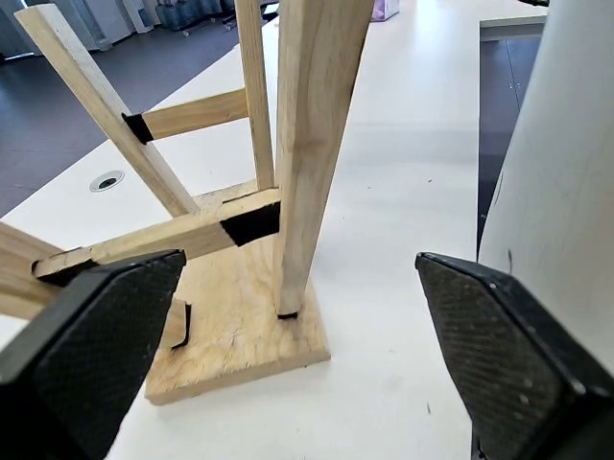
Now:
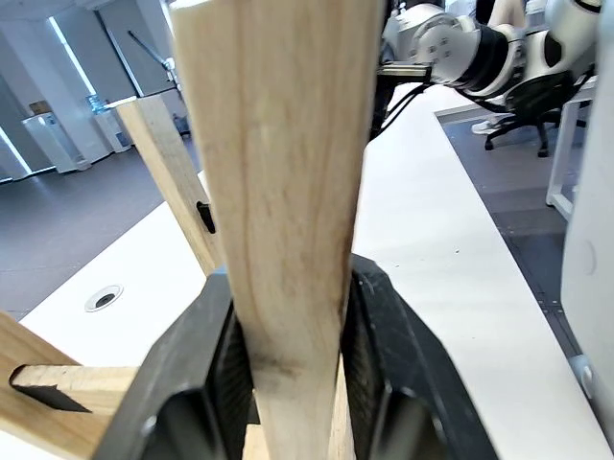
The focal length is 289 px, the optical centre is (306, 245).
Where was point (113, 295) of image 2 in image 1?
[115, 180]
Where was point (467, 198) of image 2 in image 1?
[469, 128]
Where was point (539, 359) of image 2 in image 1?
hidden
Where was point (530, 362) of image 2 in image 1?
hidden
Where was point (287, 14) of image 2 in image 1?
out of view
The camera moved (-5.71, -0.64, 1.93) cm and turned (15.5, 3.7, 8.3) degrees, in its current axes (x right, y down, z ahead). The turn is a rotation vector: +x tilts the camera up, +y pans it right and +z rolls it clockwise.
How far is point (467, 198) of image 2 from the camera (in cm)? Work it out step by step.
In image 1: (469, 128)
Lens distortion: small
Without the rotation = (469, 128) rotated by (-15.5, -3.7, -8.3) degrees = (423, 196)
Parallax in x = 423 - 467 = -44 px
Pixels from centre = 423 - 306 = 117 px
Depth = (focal length · move right - pixels from centre · move ahead) / parallax = (289 · (-5.71) - 117 · 1.93) / (-44) = (-1650.19 - 225.81) / (-44) = -1876 / (-44) = 42.6 cm
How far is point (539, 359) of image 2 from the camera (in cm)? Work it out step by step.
In image 1: hidden, so can't triangulate
Depth by eye ≈ 23.4 cm
